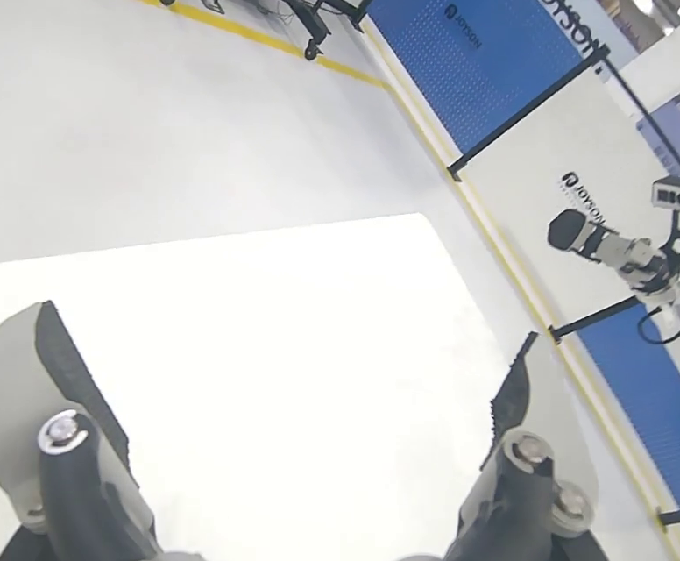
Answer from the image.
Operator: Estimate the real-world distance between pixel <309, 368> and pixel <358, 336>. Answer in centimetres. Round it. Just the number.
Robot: 11
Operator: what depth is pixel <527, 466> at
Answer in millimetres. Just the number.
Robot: 83
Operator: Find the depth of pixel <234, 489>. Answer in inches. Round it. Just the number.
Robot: 13
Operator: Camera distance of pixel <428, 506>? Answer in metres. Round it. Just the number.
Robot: 0.49
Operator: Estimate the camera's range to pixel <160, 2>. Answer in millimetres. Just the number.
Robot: 1808
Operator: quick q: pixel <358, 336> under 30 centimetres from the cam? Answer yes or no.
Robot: no
